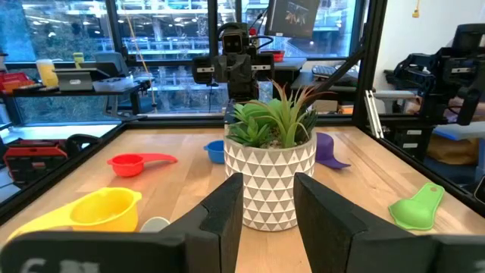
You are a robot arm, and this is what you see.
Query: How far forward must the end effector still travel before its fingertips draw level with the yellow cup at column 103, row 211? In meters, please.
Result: about 0.193 meters
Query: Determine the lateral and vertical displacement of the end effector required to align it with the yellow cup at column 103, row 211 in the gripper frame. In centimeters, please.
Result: 21.2 centimeters to the left / 16.0 centimeters down
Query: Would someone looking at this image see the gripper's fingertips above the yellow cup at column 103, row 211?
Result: yes
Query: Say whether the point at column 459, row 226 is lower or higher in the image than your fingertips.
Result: lower
